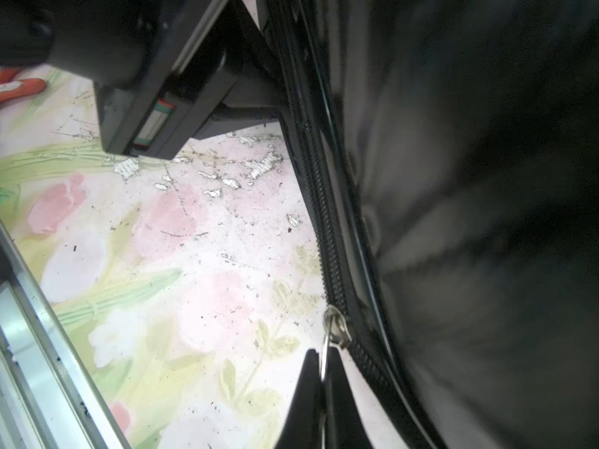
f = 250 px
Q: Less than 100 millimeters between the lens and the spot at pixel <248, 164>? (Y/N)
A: N
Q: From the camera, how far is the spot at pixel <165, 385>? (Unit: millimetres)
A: 210 millimeters
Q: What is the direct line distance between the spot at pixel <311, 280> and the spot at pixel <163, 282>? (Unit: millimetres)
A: 132 millimeters
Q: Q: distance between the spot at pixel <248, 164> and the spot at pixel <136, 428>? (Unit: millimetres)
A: 221 millimeters
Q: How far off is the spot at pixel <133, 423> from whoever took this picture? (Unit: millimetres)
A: 207 millimeters
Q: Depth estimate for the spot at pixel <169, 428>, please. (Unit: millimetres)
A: 201 millimeters
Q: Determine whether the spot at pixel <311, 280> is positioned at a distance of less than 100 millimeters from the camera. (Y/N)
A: N
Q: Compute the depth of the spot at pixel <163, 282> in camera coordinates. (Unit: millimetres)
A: 233 millimeters
